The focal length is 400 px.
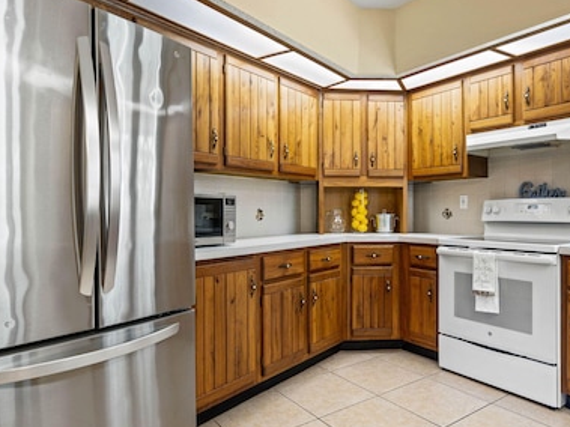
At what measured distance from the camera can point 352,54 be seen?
3.22m

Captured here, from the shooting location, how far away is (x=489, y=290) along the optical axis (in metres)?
2.53

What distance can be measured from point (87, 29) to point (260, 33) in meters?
1.34

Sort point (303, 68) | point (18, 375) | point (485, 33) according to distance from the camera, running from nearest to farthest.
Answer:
point (18, 375) < point (485, 33) < point (303, 68)

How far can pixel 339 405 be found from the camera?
2.40m

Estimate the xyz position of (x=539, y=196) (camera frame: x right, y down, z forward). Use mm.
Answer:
(1918, -129, 2826)

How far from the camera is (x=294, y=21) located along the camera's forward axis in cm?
270

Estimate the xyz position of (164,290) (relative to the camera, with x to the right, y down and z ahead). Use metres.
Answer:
(-0.47, 0.31, 1.63)

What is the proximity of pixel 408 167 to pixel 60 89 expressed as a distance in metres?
2.82

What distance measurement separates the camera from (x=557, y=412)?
2.20 metres

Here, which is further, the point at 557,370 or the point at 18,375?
the point at 557,370

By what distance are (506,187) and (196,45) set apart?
2.56 meters

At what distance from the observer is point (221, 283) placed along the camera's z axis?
89.8 inches

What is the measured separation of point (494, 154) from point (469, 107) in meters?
0.44

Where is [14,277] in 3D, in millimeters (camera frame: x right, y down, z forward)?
(-790, 189, 1238)

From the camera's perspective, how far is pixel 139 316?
1537 millimetres

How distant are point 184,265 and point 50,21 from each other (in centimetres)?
97

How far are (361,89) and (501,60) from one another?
1.15m

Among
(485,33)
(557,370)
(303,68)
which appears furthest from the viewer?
(303,68)

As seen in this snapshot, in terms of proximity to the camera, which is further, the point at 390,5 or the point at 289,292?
the point at 390,5

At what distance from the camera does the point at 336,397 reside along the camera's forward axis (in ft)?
8.21

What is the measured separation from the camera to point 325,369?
9.78 feet
